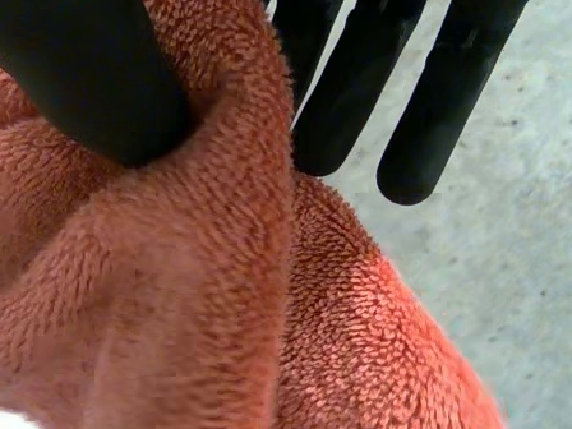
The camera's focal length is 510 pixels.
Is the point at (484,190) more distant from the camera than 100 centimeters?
no
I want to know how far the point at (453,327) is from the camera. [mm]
604
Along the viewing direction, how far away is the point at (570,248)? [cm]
58.6
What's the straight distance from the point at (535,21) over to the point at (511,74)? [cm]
7.5
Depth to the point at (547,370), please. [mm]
574
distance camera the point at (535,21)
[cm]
62.9
